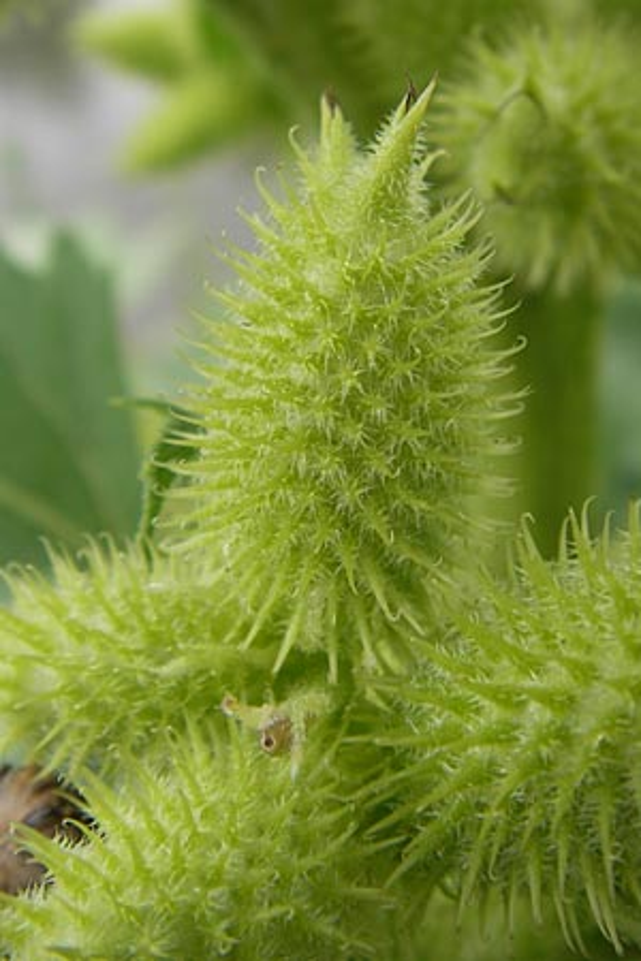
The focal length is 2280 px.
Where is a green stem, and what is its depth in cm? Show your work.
Location: (558, 406)
Opposite edges: (552, 554), (563, 297)
Size in pixels = sqrt((563 - 552)**2 + (554 - 297)**2) = 257 px
Actual size ~ 1.6 cm
Depth = focal length * actual size / size in pixels = 2280 * 1.6 / 257 = 14.2 cm
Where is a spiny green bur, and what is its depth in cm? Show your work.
Location: (349, 404)
Opposite edges: (332, 673), (409, 97)
Size in pixels = sqrt((409 - 332)**2 + (673 - 97)**2) = 581 px
Actual size ~ 2.7 cm
Depth = focal length * actual size / size in pixels = 2280 * 2.7 / 581 = 10.6 cm
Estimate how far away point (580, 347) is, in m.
0.146
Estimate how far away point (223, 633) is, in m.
0.110
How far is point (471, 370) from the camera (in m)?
0.105
